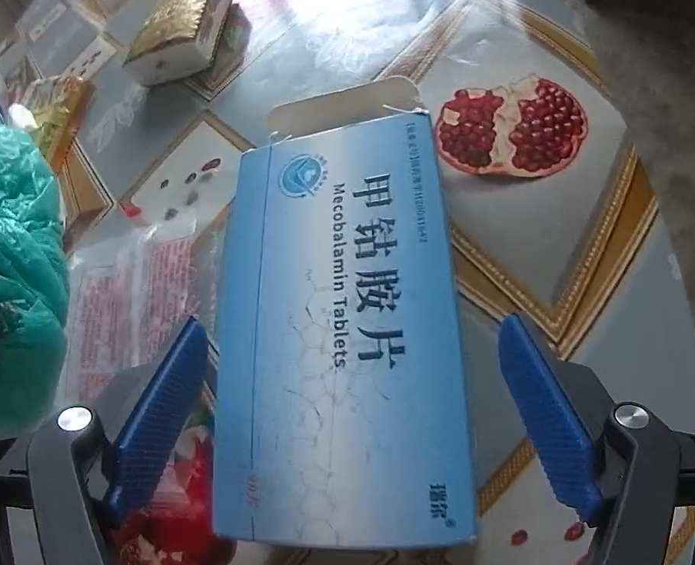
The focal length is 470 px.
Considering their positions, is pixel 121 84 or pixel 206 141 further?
pixel 121 84

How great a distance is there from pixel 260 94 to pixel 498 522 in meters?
0.208

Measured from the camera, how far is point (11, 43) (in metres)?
0.425

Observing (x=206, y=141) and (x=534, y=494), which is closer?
(x=534, y=494)

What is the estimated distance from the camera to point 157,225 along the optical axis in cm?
20.7

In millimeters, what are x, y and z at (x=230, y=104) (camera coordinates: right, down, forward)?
(-60, -89, 222)

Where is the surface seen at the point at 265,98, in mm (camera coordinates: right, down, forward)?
(-40, -88, 214)

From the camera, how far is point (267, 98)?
214 millimetres

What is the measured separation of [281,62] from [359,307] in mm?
155

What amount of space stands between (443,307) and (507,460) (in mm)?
52

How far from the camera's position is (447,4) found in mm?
201

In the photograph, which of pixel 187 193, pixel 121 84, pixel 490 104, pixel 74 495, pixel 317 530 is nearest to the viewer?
pixel 74 495

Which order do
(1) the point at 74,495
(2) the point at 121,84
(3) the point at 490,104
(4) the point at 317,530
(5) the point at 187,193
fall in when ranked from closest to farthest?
(1) the point at 74,495
(4) the point at 317,530
(3) the point at 490,104
(5) the point at 187,193
(2) the point at 121,84

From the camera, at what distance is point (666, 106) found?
1.984ft

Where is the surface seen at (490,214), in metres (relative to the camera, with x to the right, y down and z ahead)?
(0.049, -0.022, 0.157)

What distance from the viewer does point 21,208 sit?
118mm

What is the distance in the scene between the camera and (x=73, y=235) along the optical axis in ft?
0.744

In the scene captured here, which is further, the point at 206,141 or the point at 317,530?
the point at 206,141

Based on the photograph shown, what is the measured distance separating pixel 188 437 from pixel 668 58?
89.8cm

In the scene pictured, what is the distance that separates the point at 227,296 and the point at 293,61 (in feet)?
0.453

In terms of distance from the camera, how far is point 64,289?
4.87 inches

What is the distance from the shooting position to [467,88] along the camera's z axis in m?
0.179

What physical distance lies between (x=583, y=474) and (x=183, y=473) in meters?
0.137
